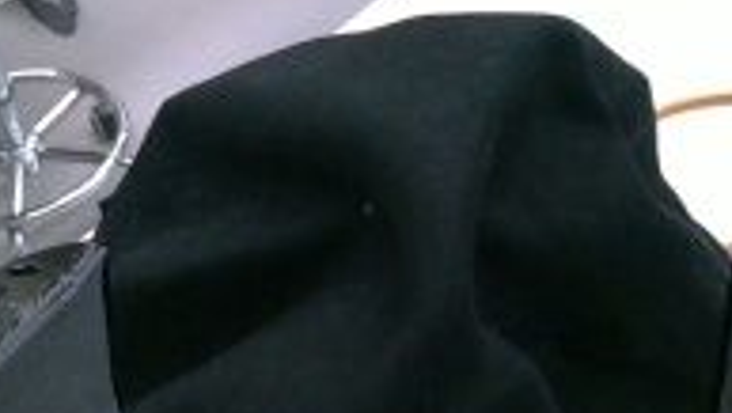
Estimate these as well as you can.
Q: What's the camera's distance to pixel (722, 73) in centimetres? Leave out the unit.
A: 40.6
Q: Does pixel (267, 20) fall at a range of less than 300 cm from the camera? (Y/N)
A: Y.
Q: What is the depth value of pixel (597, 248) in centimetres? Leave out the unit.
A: 13.3
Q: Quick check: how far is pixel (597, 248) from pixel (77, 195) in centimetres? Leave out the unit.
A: 105.7
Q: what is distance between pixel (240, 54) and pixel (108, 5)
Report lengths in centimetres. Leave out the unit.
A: 33.1
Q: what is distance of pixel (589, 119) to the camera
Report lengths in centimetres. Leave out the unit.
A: 15.4
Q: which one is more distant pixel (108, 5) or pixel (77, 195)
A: pixel (108, 5)
